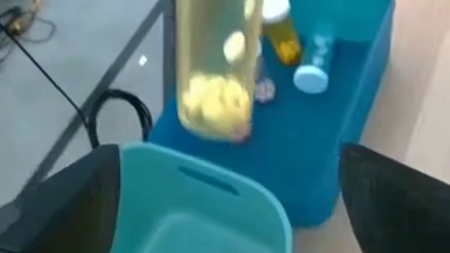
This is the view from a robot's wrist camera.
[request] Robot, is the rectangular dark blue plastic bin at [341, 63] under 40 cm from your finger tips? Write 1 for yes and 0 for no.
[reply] 1
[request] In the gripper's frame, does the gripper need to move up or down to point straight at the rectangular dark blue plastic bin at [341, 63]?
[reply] down
